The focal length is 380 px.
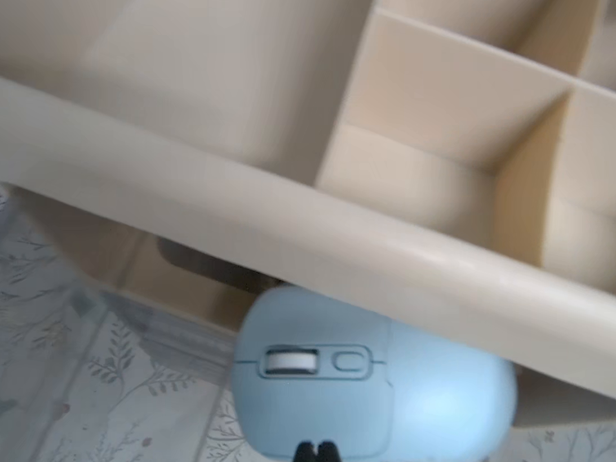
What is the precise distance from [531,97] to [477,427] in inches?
3.73

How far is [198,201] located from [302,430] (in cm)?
8.0

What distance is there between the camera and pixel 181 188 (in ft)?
0.26

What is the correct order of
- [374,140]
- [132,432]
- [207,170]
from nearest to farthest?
[207,170]
[374,140]
[132,432]

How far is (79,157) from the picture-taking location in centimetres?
8.0

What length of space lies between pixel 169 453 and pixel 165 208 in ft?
0.82

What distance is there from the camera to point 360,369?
0.12 m

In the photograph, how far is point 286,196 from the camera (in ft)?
0.25

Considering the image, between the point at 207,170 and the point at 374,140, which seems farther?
the point at 374,140

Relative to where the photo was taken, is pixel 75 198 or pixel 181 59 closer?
pixel 75 198

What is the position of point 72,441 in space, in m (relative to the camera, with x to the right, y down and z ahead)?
(-0.167, 0.141, 0.266)

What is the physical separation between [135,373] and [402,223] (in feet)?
0.93

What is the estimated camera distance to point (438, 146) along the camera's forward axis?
0.371 ft

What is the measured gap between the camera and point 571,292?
74 millimetres

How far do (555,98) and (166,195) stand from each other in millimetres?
94

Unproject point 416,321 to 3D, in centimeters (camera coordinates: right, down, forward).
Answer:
(2.8, 2.2, 9.7)

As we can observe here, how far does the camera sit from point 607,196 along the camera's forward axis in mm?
108

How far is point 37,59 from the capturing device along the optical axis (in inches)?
3.86

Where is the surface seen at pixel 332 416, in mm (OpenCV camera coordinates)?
(8, 55, 118)

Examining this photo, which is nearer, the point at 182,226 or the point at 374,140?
the point at 182,226

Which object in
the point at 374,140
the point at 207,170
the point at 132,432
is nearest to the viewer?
the point at 207,170

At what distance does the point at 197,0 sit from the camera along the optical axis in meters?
0.13
